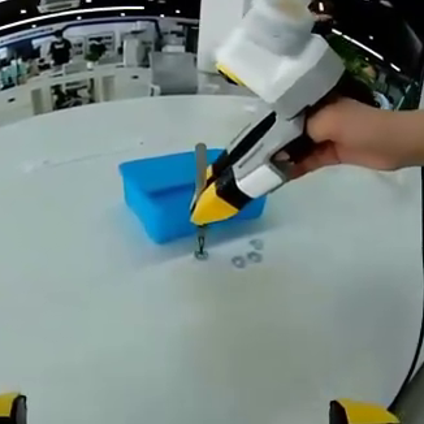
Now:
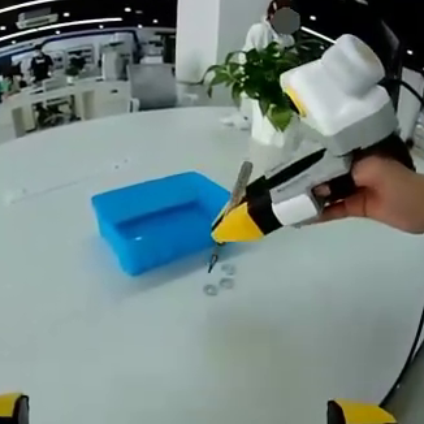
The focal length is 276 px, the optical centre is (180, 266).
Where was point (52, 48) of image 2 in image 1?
[73, 34]
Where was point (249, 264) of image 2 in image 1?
[272, 239]
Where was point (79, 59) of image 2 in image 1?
[100, 45]
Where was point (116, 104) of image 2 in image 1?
[136, 90]
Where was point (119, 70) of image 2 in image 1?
[140, 58]
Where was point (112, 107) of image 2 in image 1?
[132, 92]
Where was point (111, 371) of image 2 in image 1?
[132, 336]
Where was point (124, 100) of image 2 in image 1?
[144, 86]
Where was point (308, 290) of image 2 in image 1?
[332, 271]
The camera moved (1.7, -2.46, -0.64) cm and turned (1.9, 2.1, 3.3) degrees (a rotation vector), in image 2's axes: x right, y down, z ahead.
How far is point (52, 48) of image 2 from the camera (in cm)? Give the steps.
Same point in image 1: (73, 34)
Lens distortion: too large to triangulate
Estimated depth: about 312.3 cm
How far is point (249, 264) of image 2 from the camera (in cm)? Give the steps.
Same point in image 1: (272, 239)
Lens distortion: small
Without the rotation = (272, 239) rotated by (-1.9, -2.1, -3.3) degrees = (259, 244)
Disparity in y = 244 - 264 = -20 px
Pixels from centre = 244 - 266 = -22 px
Depth = (focal length * move down - pixels from centre * move ahead) / disparity = (276 * (-2.46) - (-22) * (-0.64)) / (-20) = (-678.96 - 14.08) / (-20) = -693.04 / (-20) = 34.7 cm
